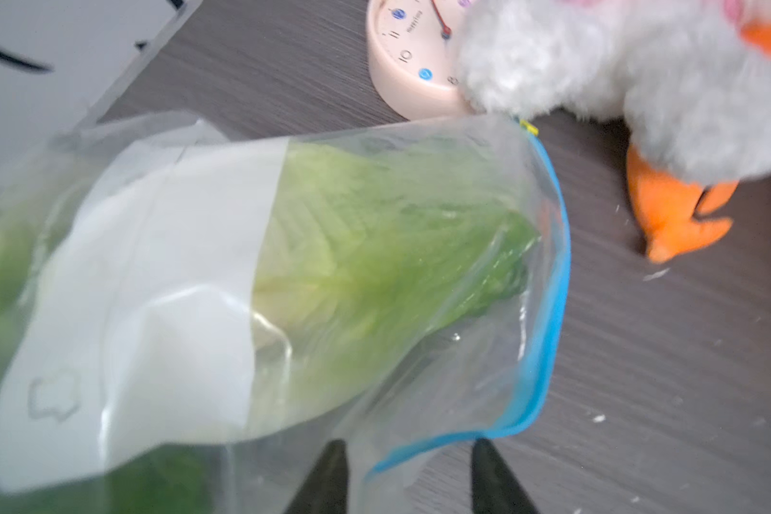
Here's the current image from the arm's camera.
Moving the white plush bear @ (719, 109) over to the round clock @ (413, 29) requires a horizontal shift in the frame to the left.
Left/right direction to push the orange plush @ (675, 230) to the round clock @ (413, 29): left.
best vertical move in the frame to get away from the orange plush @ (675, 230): down
